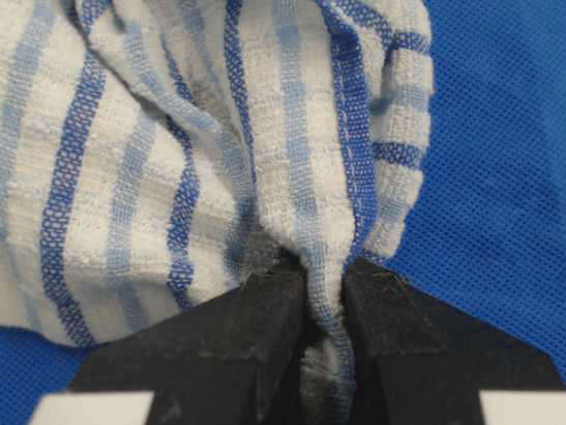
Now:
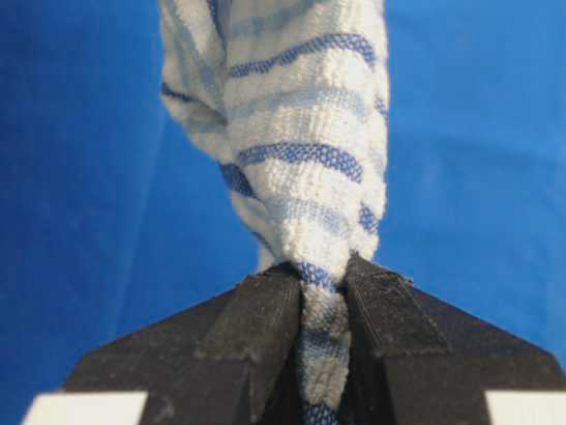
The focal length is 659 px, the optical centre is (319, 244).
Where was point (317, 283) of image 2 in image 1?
moved
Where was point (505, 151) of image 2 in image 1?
out of view
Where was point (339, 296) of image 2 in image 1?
moved
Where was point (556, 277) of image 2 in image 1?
out of view
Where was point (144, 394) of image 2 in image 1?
on the gripper
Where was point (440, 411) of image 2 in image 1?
on the gripper
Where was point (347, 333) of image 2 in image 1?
moved
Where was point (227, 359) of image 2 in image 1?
on the gripper
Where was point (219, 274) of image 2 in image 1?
out of view
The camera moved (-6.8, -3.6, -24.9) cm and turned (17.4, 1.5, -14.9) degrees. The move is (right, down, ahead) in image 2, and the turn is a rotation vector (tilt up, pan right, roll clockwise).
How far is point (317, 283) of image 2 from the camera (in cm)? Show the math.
In image 1: it moved, so can't triangulate
Estimated depth ≈ 13.2 cm
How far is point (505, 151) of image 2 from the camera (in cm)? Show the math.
In image 1: out of view, so can't triangulate
Estimated depth ≈ 46.9 cm
